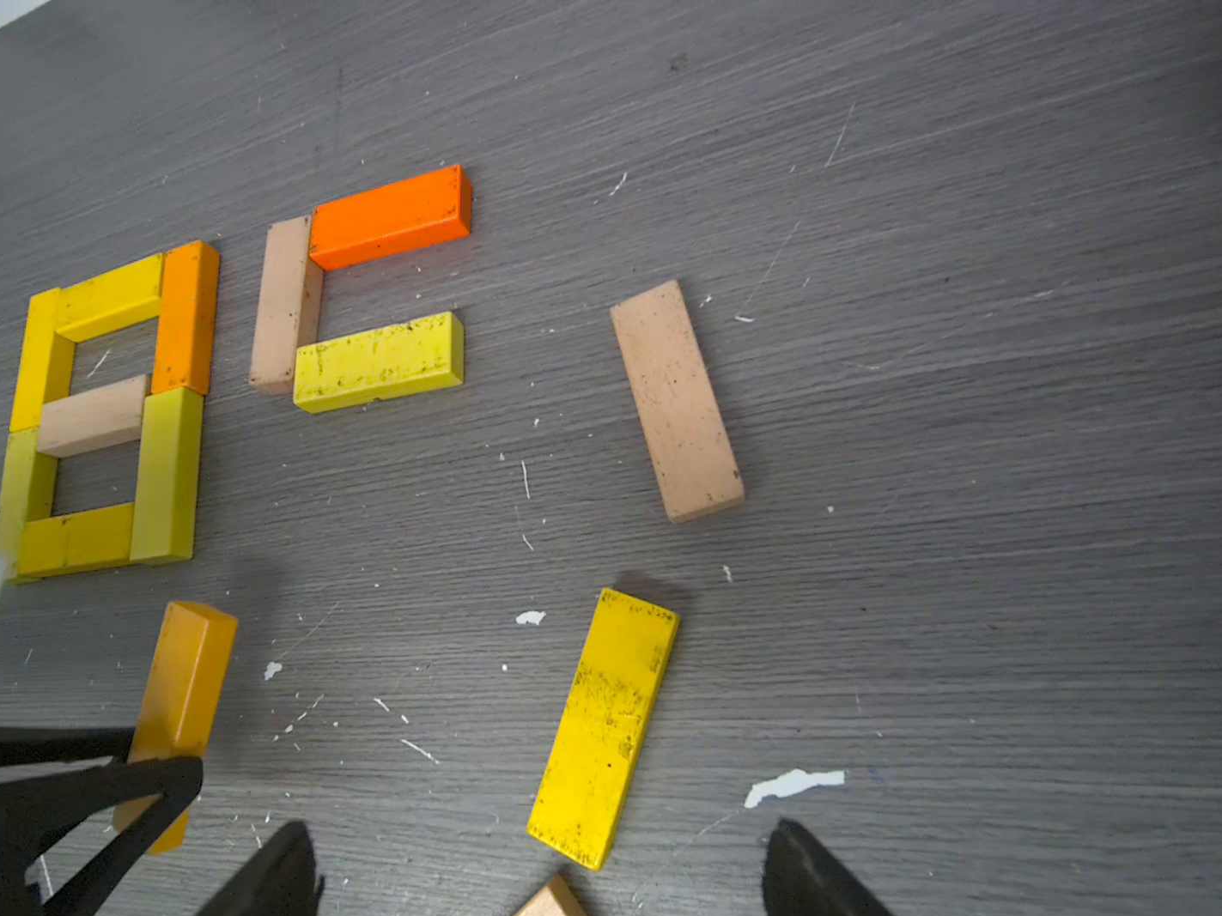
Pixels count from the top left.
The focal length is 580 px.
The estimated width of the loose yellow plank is 31 mm.
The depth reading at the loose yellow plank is 214 mm.
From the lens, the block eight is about 317 mm away.
